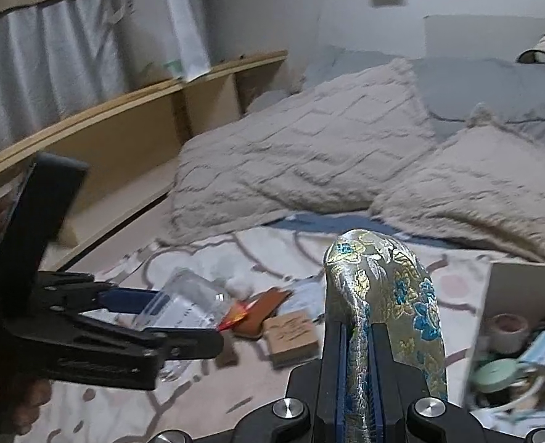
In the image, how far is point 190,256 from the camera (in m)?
0.732

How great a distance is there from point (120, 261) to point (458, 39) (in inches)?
45.85

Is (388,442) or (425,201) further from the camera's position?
(425,201)

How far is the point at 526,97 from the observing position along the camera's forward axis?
734mm

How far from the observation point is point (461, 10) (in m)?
0.991

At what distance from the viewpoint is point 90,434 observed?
391mm

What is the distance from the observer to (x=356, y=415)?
0.087 m

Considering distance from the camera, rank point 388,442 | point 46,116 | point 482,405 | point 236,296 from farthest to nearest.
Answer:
point 46,116 → point 236,296 → point 482,405 → point 388,442

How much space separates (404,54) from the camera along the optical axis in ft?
3.869

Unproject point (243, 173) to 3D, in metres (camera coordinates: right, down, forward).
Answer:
(-0.065, -0.105, 0.827)

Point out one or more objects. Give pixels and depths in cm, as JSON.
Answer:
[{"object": "brocade pouch", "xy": [396, 293], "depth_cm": 13.7}]

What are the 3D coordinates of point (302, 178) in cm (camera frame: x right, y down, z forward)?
(6.4, -9.4, 82.1)

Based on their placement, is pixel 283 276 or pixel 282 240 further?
pixel 282 240

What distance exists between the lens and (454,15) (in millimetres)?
1008

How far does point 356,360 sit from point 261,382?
375 mm

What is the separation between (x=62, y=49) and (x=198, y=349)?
1.179 meters

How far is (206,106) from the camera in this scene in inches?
51.95

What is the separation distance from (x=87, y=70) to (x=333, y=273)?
1244 mm
